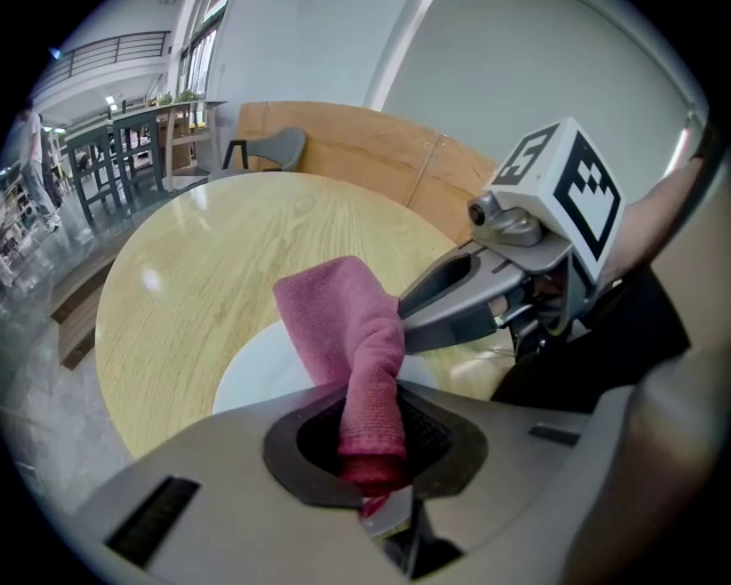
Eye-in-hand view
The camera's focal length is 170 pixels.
(1) Which is closer to the camera if you compare the plate near <259, 368> and the surface at <239, 189>?
Solution: the plate near <259, 368>
(2) Which is closer to the camera if you compare the surface at <258, 242> and the surface at <367, 294>?
Solution: the surface at <367, 294>
(3) Which is closer to the camera if you compare the surface at <271, 367> and the surface at <347, 223>?
Solution: the surface at <271, 367>
(4) Find out if the surface at <394, 323> is farther than 70 millimetres from the camera
Reply YES or NO.
Solution: YES
